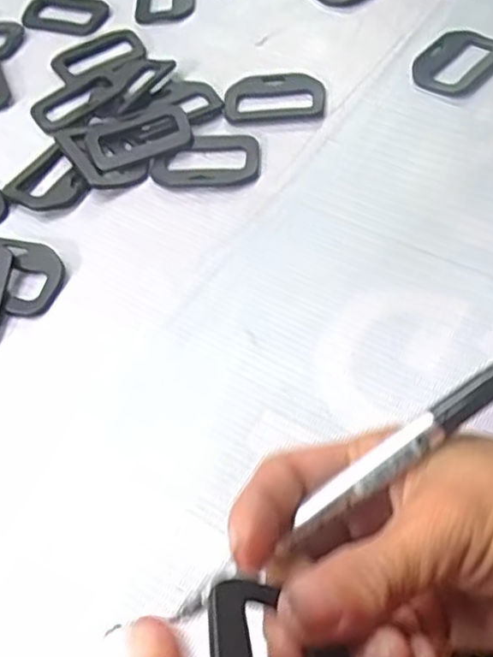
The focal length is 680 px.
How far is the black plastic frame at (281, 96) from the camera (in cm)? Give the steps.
Endpoints: (223, 104), (326, 95)
True size ≈ 6.4 cm
Size in the image = sqrt((326 - 223)^2 + (104 - 95)^2) = 103 px
Depth = focal length * true size / size in the image = 680 * 6.4 / 103 = 42.3 cm
